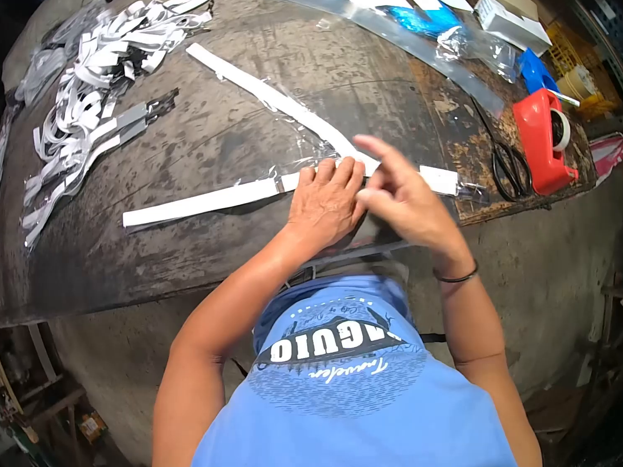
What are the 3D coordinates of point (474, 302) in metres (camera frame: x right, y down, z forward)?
(0.202, 0.082, 0.260)

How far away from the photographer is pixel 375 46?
39.8cm

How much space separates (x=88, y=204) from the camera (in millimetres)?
412

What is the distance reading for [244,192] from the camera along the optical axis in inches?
15.37

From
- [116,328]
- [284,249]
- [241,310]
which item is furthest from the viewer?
[116,328]

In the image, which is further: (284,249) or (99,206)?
(99,206)

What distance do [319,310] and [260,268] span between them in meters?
0.101

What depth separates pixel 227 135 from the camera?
0.406m

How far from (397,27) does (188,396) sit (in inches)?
28.15

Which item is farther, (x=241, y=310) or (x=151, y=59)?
(x=151, y=59)

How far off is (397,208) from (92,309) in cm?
64.6

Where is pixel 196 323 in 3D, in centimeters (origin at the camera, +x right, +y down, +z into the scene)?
(-14.3, 11.1, 28.2)

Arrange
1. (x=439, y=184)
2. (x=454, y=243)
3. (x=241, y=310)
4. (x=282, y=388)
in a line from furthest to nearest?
(x=439, y=184) > (x=241, y=310) > (x=454, y=243) > (x=282, y=388)

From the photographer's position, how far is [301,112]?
40.0 cm

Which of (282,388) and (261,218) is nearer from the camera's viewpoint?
(282,388)

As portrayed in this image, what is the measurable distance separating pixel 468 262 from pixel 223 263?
0.356 metres

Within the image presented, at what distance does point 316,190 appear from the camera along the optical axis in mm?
347

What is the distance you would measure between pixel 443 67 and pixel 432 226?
0.389 m

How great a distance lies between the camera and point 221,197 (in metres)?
0.392

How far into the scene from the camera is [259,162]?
1.325 ft

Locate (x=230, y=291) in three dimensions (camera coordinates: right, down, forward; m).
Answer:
(-0.102, 0.072, 0.306)

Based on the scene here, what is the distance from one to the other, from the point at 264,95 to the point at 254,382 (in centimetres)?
43.7

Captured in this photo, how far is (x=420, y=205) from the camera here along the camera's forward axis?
0.823 feet
